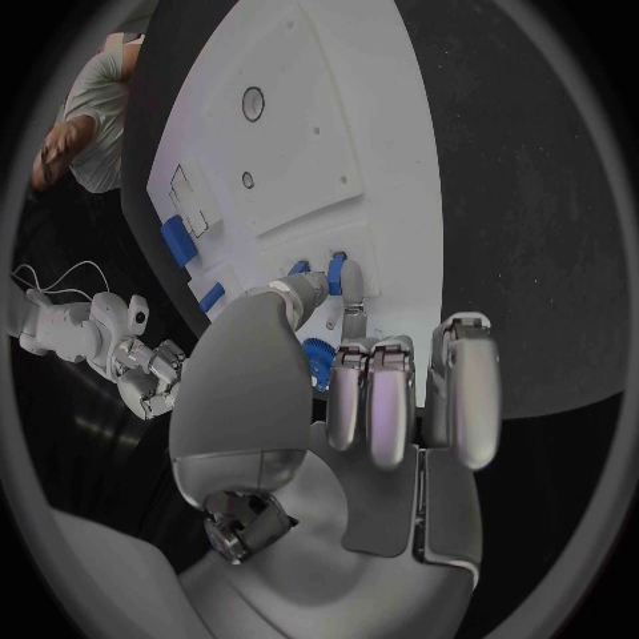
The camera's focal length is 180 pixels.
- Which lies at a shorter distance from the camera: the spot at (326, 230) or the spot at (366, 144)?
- The spot at (366, 144)
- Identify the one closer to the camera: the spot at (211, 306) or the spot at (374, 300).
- The spot at (374, 300)
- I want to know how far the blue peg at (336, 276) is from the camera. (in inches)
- Approx. 5.1 inches
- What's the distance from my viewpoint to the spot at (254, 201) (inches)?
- Approx. 5.4 inches
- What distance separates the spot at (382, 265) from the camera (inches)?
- Approx. 5.2 inches
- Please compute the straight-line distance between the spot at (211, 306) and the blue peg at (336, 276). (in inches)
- Approx. 6.9 inches
